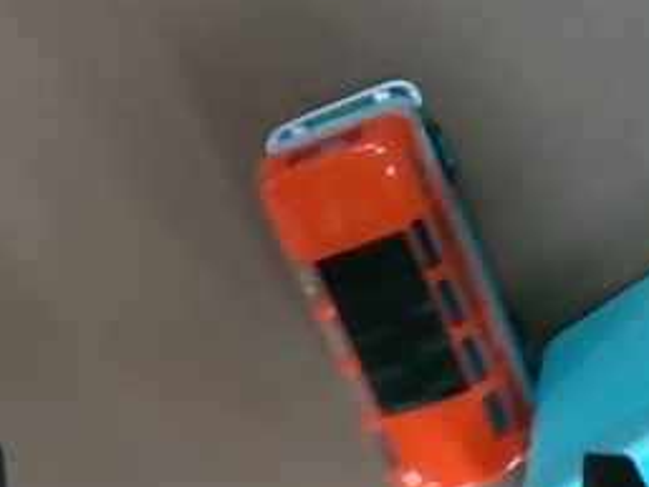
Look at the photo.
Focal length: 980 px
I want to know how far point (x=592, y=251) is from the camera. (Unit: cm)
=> Around 30.8 cm.
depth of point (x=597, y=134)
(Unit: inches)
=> Around 11.6 in.
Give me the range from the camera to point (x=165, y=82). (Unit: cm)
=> Around 31.1 cm.
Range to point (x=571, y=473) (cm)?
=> Around 22.4 cm.
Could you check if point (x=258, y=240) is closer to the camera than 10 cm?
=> No.
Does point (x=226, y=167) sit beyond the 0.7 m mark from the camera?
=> No.
